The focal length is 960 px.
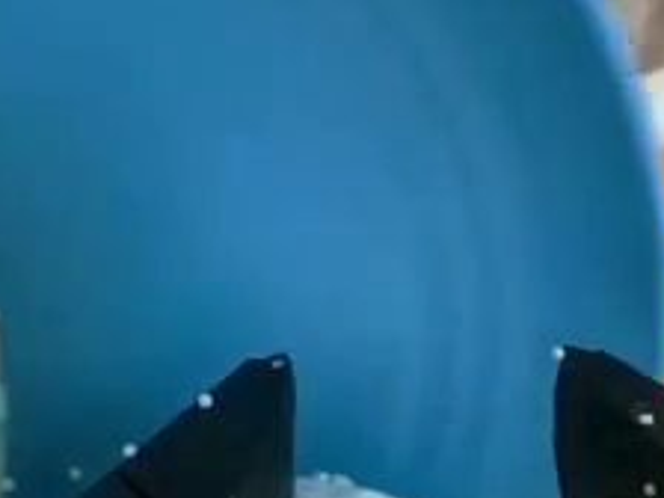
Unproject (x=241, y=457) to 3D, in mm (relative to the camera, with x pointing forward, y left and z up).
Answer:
(79, 7, -17)

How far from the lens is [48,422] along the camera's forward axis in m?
0.122

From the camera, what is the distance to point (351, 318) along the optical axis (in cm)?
12.6

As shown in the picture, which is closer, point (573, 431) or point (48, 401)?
point (573, 431)

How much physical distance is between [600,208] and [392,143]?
0.027 meters

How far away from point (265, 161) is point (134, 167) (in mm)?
16

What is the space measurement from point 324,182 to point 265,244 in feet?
0.036

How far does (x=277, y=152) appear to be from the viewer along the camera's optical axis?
11.6 centimetres

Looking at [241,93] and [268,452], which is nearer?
[268,452]

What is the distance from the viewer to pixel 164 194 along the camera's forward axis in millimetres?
115

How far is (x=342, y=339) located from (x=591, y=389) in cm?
4.1

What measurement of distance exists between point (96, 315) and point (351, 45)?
0.045 m

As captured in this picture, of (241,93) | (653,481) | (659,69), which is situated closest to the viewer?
(653,481)

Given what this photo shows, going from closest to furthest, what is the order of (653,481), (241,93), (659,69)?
(653,481), (241,93), (659,69)

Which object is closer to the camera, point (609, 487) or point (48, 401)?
point (609, 487)

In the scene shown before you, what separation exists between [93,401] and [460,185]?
5.4cm

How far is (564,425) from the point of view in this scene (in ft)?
0.331

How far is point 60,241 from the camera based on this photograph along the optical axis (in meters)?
0.114

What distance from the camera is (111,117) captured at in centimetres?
11.1

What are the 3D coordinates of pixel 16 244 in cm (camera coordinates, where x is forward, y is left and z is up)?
(11.3, 3.7, 0.1)

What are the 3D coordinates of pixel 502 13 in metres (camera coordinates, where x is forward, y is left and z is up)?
(0.109, -0.019, 0.027)

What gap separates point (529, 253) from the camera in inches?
4.82

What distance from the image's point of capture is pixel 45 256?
4.49 inches
